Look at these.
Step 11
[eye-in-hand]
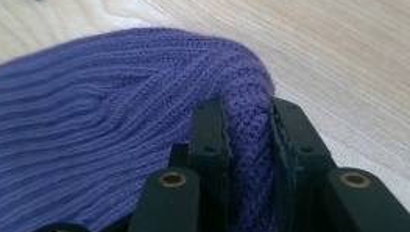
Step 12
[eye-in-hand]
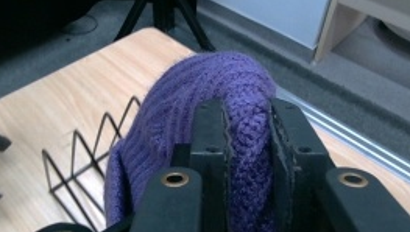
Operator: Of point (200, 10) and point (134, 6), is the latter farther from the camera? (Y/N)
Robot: N
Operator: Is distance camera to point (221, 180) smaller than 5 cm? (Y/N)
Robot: N
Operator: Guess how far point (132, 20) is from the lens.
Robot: 157.0 cm or so.
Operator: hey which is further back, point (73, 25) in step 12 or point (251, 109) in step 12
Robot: Farther: point (73, 25) in step 12
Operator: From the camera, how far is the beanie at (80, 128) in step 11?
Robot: It's roughly 15.1 cm from the lens.
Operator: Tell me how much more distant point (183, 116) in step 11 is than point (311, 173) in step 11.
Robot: Just about 6.3 cm.
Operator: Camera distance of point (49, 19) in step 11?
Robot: Approximately 17.9 cm.
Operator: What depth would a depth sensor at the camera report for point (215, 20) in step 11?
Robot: About 16.1 cm.
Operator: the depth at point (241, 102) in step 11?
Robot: Point (241, 102) in step 11 sits about 11.1 cm away.
